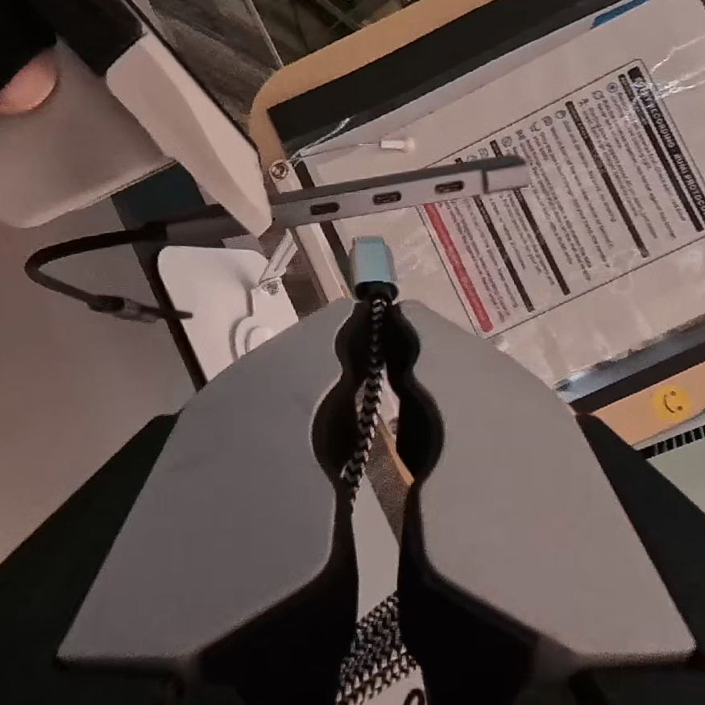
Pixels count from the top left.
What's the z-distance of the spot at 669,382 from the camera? 420 millimetres
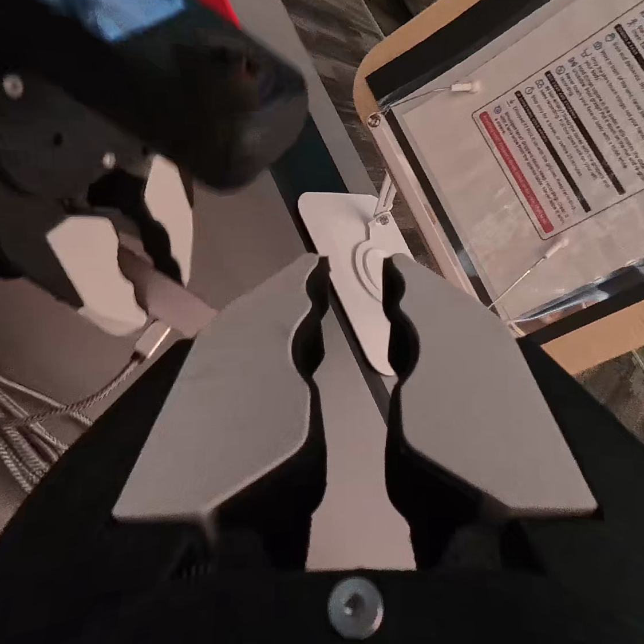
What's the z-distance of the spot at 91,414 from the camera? 305 millimetres
